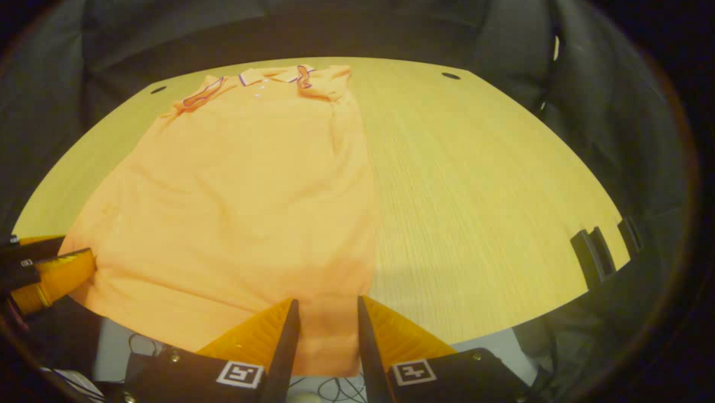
closer one? the spot at pixel <240, 257> / the spot at pixel <265, 131>
Answer:
spot at pixel <240, 257>
How far from the camera would you say the spot at pixel <205, 121> is (cm)? Digits only.
Answer:
26.8
Guess how far the spot at pixel <353, 80> is from the lens. (Unit: cm) Digits only.
Answer:
42.7
What's the camera's distance to the spot at pixel <348, 321> (cm)? Digits only.
Answer:
12.8
Order the spot at pixel <408, 311> and the spot at pixel <232, 65> by distance to the camera: which is closest?
Answer:
spot at pixel <408, 311>
What distance separates the spot at pixel <265, 131> from the spot at pixel <348, 321> (cm)? Digits only.
Answer:
24.2
Estimate, in the real 3D scene, the distance from the spot at pixel <240, 257> to the spot at pixel <408, 311>. (Unit: cm) Digits only.
Answer:
11.7
If you stretched a string from the spot at pixel <232, 65> straight to the spot at pixel <205, 121>, how long would it be (cm)? Digits only.
Answer:
47.9
